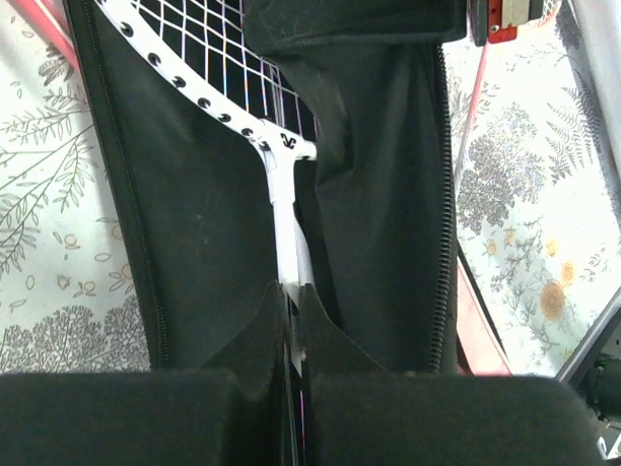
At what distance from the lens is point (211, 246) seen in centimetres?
26.3

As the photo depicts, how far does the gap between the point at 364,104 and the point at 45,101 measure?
0.186 m

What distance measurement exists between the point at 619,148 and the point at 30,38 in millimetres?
576

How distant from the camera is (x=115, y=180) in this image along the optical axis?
249 mm

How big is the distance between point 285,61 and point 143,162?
0.126m

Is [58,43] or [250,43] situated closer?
[250,43]

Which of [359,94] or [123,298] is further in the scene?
[123,298]

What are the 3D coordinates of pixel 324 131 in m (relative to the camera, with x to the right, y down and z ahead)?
(0.006, -0.042, 0.181)

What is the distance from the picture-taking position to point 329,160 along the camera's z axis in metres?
0.183

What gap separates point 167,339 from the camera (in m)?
0.257

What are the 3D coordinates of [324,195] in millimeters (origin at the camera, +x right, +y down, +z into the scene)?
(6, -16, 189)

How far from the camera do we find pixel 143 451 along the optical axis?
3.0cm

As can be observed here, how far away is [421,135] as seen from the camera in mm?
165

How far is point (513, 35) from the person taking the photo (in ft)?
0.410

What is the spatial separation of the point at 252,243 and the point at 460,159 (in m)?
0.228

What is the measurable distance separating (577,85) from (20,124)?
54.3cm

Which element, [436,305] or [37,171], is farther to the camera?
[37,171]

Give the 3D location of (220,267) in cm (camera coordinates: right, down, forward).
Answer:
(-5.4, 2.1, 26.4)

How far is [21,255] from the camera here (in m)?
0.232

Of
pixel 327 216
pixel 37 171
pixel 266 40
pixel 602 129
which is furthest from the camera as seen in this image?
pixel 602 129

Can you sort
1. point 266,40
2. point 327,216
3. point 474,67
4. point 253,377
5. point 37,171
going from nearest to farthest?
point 253,377 → point 266,40 → point 327,216 → point 37,171 → point 474,67

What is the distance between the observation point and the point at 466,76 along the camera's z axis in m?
0.409

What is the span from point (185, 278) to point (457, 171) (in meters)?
0.261
